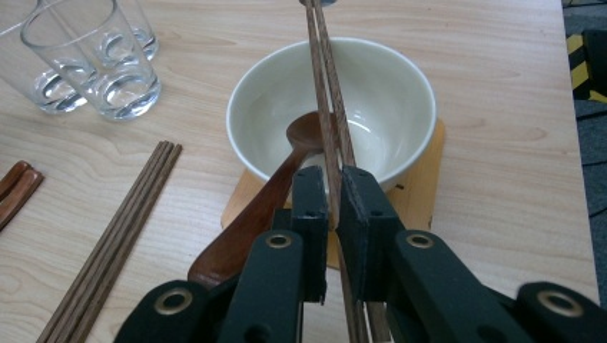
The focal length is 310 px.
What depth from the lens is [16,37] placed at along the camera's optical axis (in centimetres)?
24.6

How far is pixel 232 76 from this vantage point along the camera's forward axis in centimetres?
30.9

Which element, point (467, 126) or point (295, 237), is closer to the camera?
point (295, 237)

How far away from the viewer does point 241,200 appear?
0.23 m

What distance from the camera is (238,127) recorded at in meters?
0.19

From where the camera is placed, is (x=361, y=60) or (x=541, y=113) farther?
(x=541, y=113)

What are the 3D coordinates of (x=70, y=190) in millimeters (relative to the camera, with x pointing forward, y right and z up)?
(256, -192, -16)

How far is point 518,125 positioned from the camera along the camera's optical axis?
0.24m

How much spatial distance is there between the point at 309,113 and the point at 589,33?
137.9 centimetres

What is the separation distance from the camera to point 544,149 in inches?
8.92

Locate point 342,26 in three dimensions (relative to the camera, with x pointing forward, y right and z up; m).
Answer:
(0.331, 0.043, 0.155)

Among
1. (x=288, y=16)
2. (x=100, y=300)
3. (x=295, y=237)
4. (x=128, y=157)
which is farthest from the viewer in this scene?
(x=288, y=16)

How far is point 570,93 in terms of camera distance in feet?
0.82

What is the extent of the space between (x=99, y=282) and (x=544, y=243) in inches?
11.41

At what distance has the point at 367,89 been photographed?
0.22 metres

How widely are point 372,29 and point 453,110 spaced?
0.426ft

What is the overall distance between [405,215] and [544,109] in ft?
0.50
